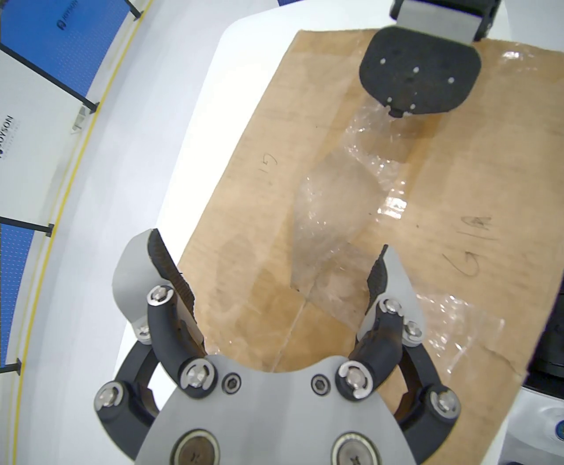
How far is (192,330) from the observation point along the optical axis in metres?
0.084

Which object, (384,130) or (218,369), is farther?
(384,130)

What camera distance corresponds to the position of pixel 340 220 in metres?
0.147

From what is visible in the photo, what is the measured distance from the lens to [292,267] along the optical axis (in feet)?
0.505

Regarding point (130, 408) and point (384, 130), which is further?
point (384, 130)

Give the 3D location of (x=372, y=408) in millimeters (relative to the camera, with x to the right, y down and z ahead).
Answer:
(25, 44, 52)

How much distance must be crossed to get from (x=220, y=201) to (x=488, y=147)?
0.196m

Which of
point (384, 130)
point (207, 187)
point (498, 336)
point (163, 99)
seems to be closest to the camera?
point (498, 336)

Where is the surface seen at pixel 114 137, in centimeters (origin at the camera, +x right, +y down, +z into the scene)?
(-151.0, -94.8, 191.9)

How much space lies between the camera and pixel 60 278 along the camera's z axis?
176.7cm

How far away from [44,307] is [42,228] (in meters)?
0.773

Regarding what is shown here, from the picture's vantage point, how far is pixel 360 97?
16.3 centimetres

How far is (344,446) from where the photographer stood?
1.79 inches

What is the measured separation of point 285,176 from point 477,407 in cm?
18.4

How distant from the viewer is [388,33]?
0.338 feet

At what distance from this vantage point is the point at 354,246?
0.459ft

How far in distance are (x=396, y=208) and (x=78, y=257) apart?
2.363 meters

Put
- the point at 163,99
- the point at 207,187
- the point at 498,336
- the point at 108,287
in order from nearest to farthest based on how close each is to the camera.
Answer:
the point at 498,336
the point at 207,187
the point at 108,287
the point at 163,99

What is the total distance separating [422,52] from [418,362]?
0.143 meters

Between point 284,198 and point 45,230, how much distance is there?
9.561 feet

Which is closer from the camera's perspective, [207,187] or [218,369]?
[218,369]

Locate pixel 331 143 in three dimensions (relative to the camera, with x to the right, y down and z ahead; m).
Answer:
(0.046, -0.074, 0.165)

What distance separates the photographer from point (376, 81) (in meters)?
0.115
